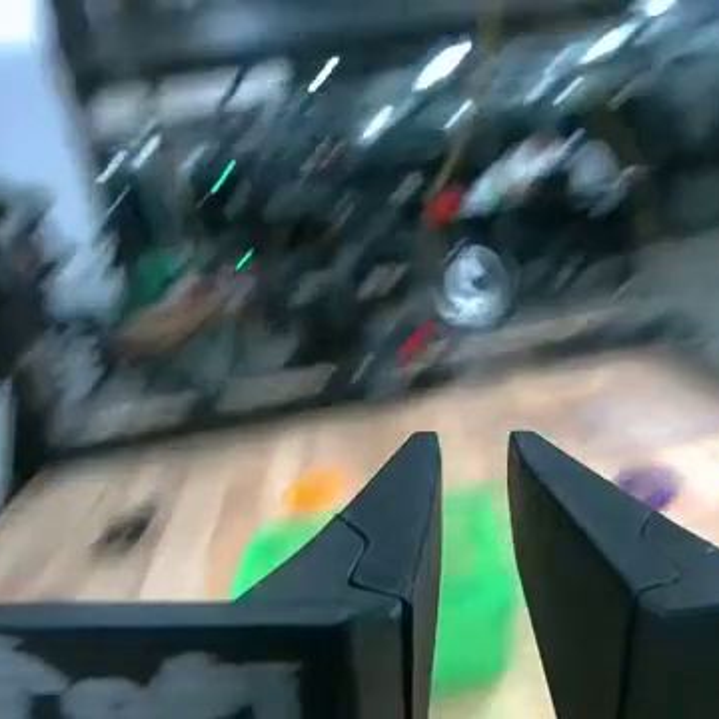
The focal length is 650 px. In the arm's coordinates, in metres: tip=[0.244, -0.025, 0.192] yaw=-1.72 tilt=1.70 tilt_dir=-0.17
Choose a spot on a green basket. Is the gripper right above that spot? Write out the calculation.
Green basket: at (478, 568)
Where the gripper would land: below the image
Offset right in the image ~ -0.014 m
Offset up in the image ~ 0.257 m
Image right, in the arm's axes = (cos(yaw), sin(yaw)) = (cos(-1.72), sin(-1.72)) = (-0.149, -0.989)
Image up, in the arm's axes = (-sin(yaw), cos(yaw)) = (0.989, -0.149)
Move = offset right * image right + offset up * image up = -0.014 * (-0.149, -0.989) + 0.257 * (0.989, -0.149) = (0.256, -0.024) m
Goal = tip + move = (0.244, -0.025) + (0.256, -0.024) = (0.500, -0.049) m
Length of the move = sqrt(0.256**2 + (-0.024)**2) = 0.257 m
Lined up (within 0.02 m)? 0.257 >= 0.02, so no
